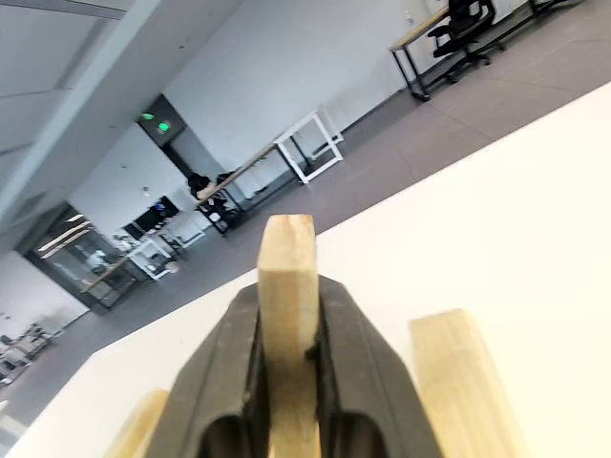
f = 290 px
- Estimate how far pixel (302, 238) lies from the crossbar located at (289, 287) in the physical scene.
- approximately 0.013 m
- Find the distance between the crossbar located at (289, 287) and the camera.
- approximately 0.063 m
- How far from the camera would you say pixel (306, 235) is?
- approximately 0.072 m
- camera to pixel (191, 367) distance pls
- approximately 0.062 m
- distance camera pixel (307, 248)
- approximately 0.068 m
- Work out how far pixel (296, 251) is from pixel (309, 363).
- approximately 0.026 m
